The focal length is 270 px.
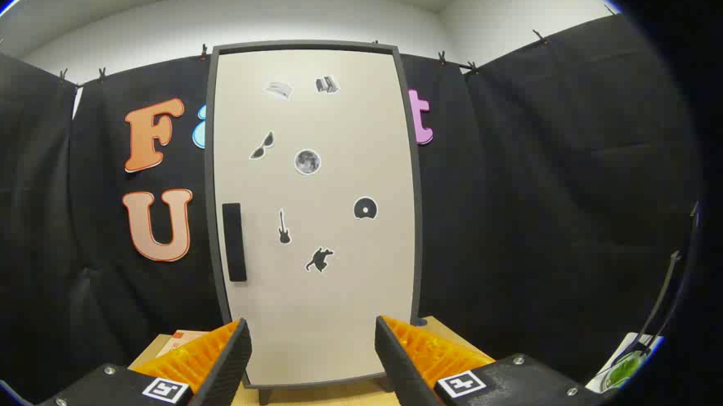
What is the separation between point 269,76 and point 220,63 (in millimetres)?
103

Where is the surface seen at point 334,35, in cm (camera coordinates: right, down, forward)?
(-8.3, -94.1, 107.4)

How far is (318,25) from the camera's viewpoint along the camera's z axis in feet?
3.453

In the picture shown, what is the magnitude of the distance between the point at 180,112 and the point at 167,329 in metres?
1.034

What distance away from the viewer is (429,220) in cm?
116.0

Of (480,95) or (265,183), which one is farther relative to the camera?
(480,95)

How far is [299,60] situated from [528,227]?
1.101 metres

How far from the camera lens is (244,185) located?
1.298 feet

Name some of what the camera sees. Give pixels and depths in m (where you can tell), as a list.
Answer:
- thin dark stand (662, 292)
- tall shoe cabinet (313, 217): 0.428 m
- black vertical handle (234, 242): 0.370 m

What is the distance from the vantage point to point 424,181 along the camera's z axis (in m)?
1.155

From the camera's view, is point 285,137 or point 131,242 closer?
point 285,137

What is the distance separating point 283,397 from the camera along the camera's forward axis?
490mm

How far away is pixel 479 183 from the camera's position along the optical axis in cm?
122.5

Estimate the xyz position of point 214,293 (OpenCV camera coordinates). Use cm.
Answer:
(-53.2, 39.2, 84.3)

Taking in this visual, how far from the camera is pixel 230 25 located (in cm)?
91.5

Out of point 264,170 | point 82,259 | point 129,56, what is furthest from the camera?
point 129,56

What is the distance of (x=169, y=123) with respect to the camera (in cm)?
79.9

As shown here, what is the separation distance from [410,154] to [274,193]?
0.251m
